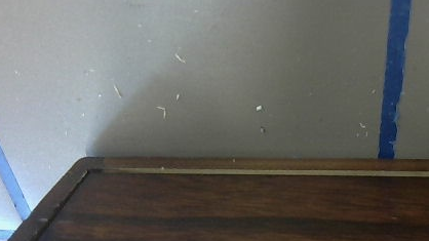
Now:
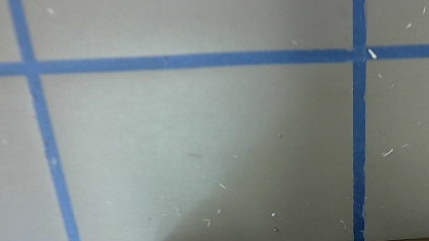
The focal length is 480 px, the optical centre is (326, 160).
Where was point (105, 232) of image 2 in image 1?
[20, 114]
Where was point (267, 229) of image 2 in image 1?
[250, 128]
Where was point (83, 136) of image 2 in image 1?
out of view
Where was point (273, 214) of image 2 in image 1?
[259, 107]
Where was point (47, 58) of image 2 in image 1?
out of view
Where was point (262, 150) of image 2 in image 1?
[238, 2]
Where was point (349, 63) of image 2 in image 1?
out of view
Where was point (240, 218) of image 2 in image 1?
[210, 110]
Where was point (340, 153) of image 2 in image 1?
[367, 16]
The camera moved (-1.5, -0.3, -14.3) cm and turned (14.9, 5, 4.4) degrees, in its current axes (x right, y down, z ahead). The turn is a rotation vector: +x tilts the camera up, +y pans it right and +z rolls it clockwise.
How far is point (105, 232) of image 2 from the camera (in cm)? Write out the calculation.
In image 1: (20, 114)
Lens distortion: small
With the camera's turn undone = (20, 114) rotated by (-14.9, -5, -4.4) degrees = (-46, 268)
Parallax in x = -46 - 105 = -151 px
Pixels from centre = -46 - 326 = -372 px
Depth = (focal length * move right - pixels from centre * move ahead) / parallax = (480 * (-1.5) - (-372) * (-14.3)) / (-151) = (-720 - 5319.6) / (-151) = -6039.6 / (-151) = 40.0 cm
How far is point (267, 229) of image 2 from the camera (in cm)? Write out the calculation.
In image 1: (250, 128)
Lens distortion: small
With the camera's turn undone = (250, 128) rotated by (-14.9, -5, -4.4) degrees = (207, 262)
Parallax in x = 207 - 267 = -60 px
Pixels from centre = 207 - 326 = -119 px
Depth = (focal length * move right - pixels from centre * move ahead) / parallax = (480 * (-1.5) - (-119) * (-14.3)) / (-60) = (-720 - 1701.7) / (-60) = -2421.7 / (-60) = 40.4 cm
